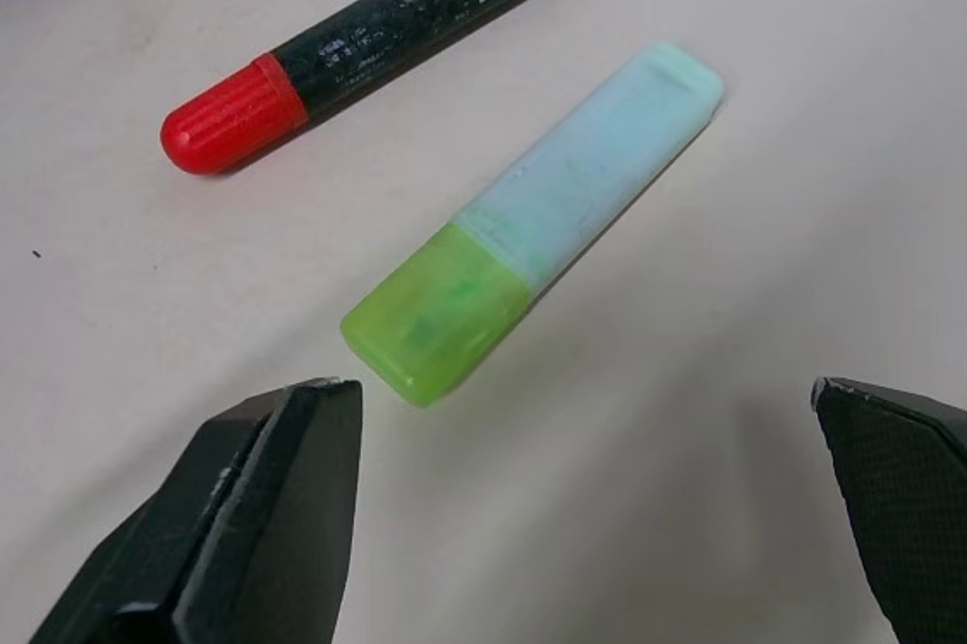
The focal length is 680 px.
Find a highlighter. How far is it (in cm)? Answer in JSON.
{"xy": [433, 320], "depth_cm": 13.0}
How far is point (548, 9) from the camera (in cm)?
17.7
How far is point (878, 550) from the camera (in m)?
0.085
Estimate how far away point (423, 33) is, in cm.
16.5
